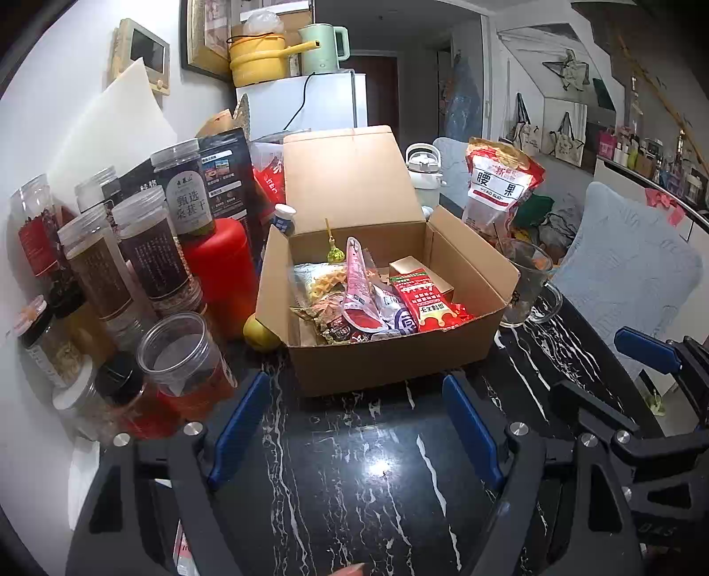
Could you tell me how far apart pixel (286, 276) and pixel (316, 231) really are?

About 127 millimeters.

Give the pixel coordinates of the open cardboard box.

(390, 355)

What distance separates pixel (391, 239) from the camera?

Approximately 452 millimeters.

Locate a red packet with one point.

(421, 301)

